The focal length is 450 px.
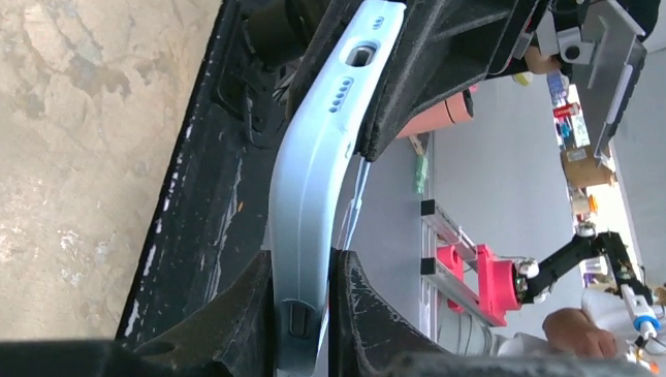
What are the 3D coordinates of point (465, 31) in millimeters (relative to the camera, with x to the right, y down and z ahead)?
(42, -50, 141)

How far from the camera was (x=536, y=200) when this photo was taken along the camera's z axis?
2609mm

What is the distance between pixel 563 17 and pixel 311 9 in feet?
1.843

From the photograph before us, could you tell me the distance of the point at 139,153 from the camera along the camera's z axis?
0.338 m

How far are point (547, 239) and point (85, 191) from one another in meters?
2.618

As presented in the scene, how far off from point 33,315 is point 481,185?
106.92 inches

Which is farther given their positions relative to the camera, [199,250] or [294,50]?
[294,50]

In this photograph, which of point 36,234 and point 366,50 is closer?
point 366,50

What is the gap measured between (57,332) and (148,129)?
0.158m

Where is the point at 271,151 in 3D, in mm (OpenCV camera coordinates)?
(-65, -39, 467)

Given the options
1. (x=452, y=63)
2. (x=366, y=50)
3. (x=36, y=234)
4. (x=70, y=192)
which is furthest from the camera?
(x=70, y=192)

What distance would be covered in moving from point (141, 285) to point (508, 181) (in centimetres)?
267.4

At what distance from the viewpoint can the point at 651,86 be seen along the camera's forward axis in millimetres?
3020

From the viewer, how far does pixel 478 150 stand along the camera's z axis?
2.839 metres

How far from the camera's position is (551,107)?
9.226 ft

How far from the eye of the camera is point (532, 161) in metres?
2.712

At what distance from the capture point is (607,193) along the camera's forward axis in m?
2.658

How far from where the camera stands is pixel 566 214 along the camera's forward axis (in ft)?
8.316

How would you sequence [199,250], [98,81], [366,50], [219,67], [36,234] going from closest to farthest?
[366,50] < [36,234] < [98,81] < [199,250] < [219,67]

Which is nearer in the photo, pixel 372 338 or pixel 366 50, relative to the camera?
pixel 372 338

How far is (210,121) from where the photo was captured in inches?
15.86

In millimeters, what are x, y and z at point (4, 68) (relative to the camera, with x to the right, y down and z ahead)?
(-199, -73, 265)

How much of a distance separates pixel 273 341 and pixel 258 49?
0.398m
